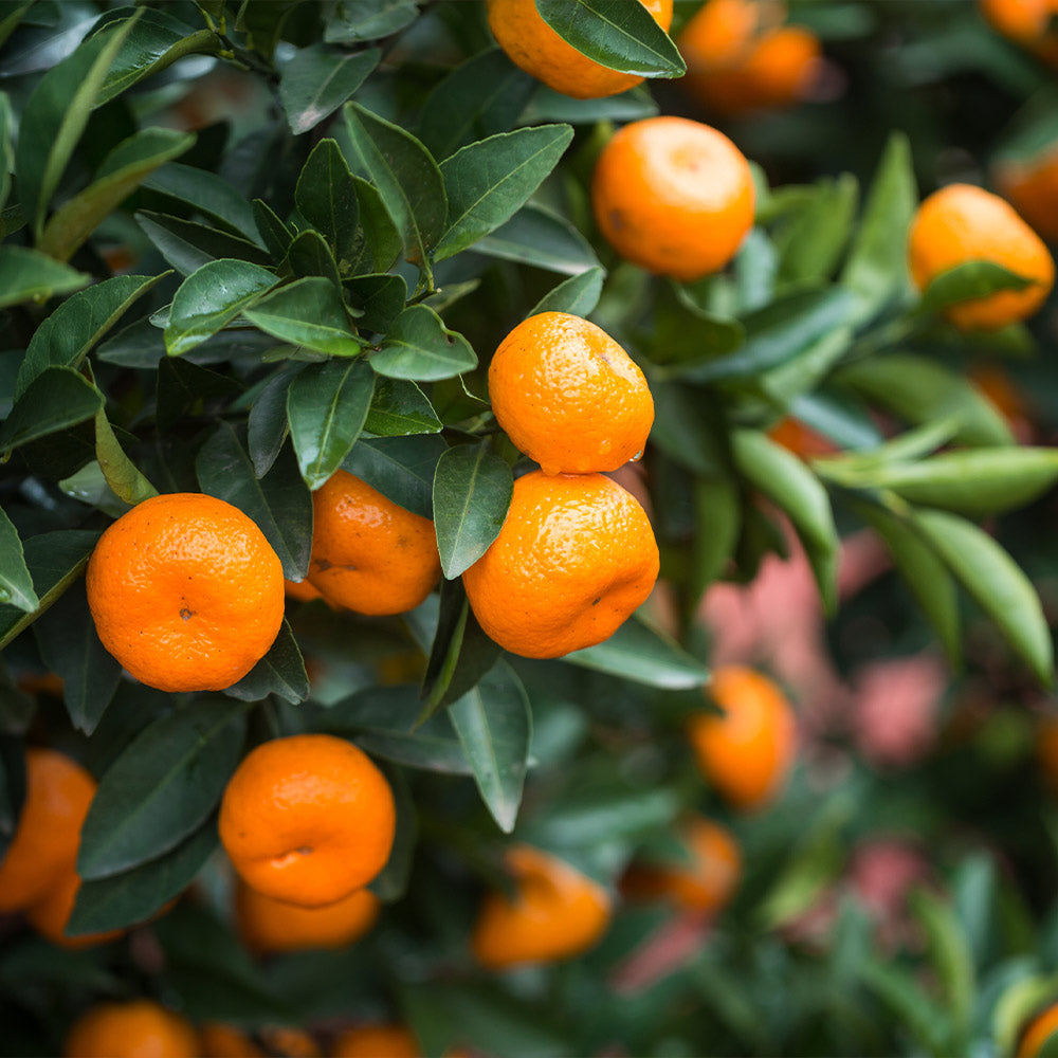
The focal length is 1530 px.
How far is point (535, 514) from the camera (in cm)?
39.7
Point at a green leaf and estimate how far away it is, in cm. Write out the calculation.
Position in the image: (59, 121)
Opposite edges: (21, 205), (129, 19)
Size in pixels = sqrt((129 - 21)^2 + (205 - 19)^2) = 215 px
Actual size ≈ 5.3 cm
Depth = focal length * actual size / size in pixels = 1530 * 5.3 / 215 = 37.7 cm
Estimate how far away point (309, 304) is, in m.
0.393
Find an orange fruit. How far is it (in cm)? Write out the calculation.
Position in the image: (186, 591)
Opposite edges: (133, 507), (241, 676)
Size in pixels = sqrt((241 - 133)^2 + (676 - 507)^2) = 201 px
Actual size ≈ 5.1 cm
Depth = focal length * actual size / size in pixels = 1530 * 5.1 / 201 = 38.8 cm
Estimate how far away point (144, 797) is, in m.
0.458
